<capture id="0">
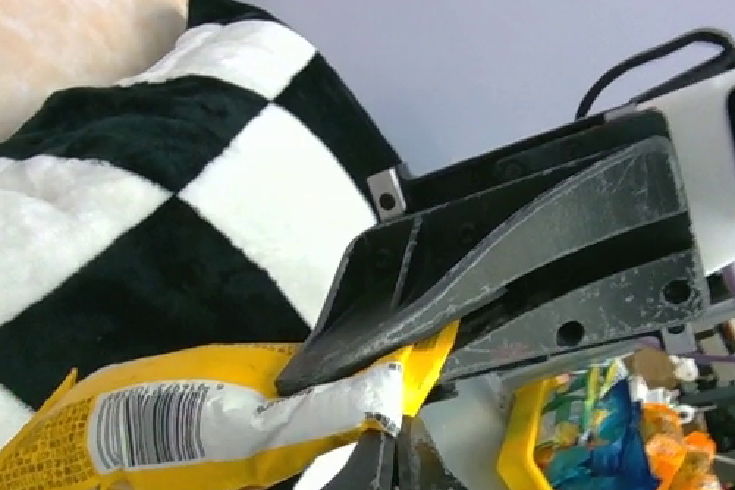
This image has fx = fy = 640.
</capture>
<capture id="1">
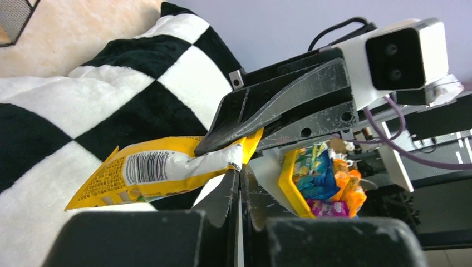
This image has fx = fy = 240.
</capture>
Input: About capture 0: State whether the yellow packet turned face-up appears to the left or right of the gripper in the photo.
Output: left
